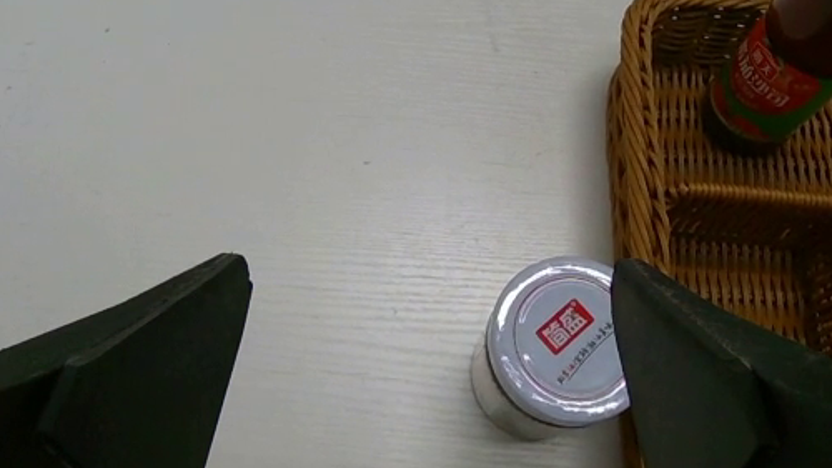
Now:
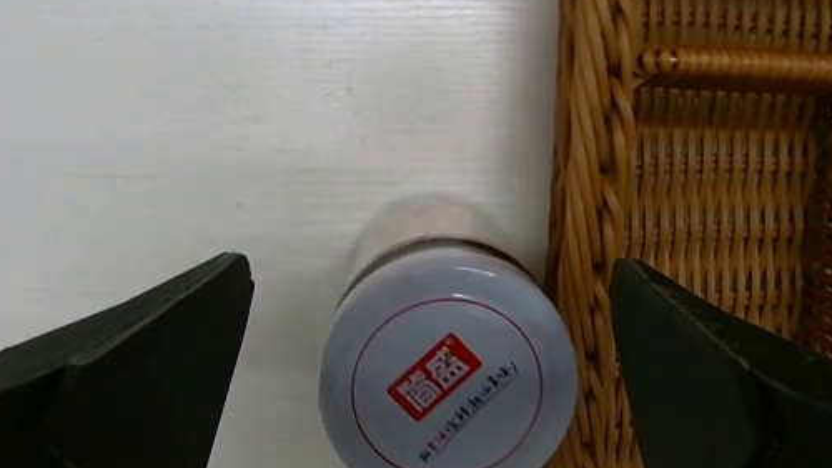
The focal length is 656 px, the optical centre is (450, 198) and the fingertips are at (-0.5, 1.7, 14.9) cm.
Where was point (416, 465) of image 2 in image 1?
[556, 385]
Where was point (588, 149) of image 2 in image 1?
[643, 235]
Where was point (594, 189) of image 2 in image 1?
[650, 260]
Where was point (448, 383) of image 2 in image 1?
[574, 331]
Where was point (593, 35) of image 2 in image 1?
[637, 173]
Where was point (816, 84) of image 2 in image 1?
[777, 207]
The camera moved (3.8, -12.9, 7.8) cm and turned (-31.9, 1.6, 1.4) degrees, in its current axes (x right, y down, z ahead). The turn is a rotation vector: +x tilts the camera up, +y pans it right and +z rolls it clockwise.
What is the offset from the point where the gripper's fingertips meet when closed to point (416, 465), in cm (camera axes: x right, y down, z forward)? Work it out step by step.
Match in image 1: (556, 385)
Lens distortion: small
Corrected for the turn = (556, 385) rotated by (31.9, -1.6, -1.4) degrees = (537, 8)
Shift in y = 8 - 465 = -457 px
Pixels from centre = 8 - 198 = -190 px
Depth = (focal length × move down - pixels from centre × move ahead) / shift = (656 × (-12.9) - (-190) × 7.8) / (-457) = (-8462.4 - (-1482)) / (-457) = -6980.4 / (-457) = 15.3 cm
Right of the camera = (x - centre x) × depth / focal length = (416 - 450) × 15.3 / 656 = -0.8 cm
Down from the camera = (y - centre y) × depth / focal length = (465 - 198) × 15.3 / 656 = 6.2 cm
From the fingertips = (right, down, depth) - fingertips = (-0.8, 6.2, 15.3) - (-0.5, 1.7, 14.9) = (-0.3, 4.5, 0.4) cm
If I closed now, would that point be between the fingertips? no
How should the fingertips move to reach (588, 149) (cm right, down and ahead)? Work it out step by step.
Match in image 1: (643, 235)
Lens distortion: small
Corrected for the turn = (643, 235) rotated by (31.9, -1.6, -1.4) degrees = (644, -165)
Shift in y = -165 - 149 = -314 px
Pixels from centre = -165 - 198 = -363 px
Depth = (focal length × move down - pixels from centre × move ahead) / shift = (656 × (-12.9) - (-363) × 7.8) / (-314) = (-8462.4 - (-2831.4)) / (-314) = -5631 / (-314) = 17.9 cm
Right of the camera = (x - centre x) × depth / focal length = (588 - 450) × 17.9 / 656 = 3.8 cm
Down from the camera = (y - centre y) × depth / focal length = (149 - 198) × 17.9 / 656 = -1.3 cm
From the fingertips = (right, down, depth) - fingertips = (3.8, -1.3, 17.9) - (-0.5, 1.7, 14.9) = (4.3, -3.0, 3.0) cm
If I closed now, would that point be between the fingertips? no
